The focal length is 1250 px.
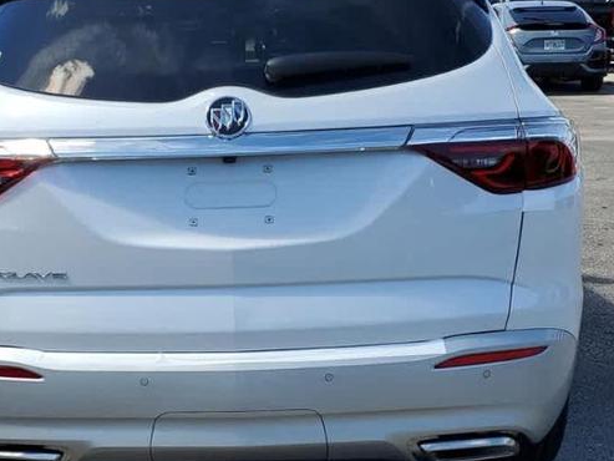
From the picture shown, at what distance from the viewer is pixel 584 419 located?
493 cm

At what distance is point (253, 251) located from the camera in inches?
130

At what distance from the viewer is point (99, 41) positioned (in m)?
3.50

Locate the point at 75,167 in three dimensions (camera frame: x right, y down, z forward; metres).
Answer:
(-0.62, -0.17, 3.32)

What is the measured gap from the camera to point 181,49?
3.46m

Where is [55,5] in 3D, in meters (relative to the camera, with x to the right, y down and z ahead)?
(-0.74, -0.66, 3.64)

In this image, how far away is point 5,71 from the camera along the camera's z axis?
354 cm

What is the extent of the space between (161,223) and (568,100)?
17558mm

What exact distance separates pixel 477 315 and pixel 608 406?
6.21ft

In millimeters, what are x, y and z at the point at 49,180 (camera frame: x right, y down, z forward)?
(-692, -136, 3323)

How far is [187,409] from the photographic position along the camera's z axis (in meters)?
3.34

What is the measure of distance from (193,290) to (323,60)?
73 cm

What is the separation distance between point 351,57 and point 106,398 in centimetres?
114

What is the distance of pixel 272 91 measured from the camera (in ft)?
11.0

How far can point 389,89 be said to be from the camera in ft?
11.2

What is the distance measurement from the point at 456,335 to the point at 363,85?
72 centimetres

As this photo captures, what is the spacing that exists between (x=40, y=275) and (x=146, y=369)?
39 centimetres

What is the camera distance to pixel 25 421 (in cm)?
342
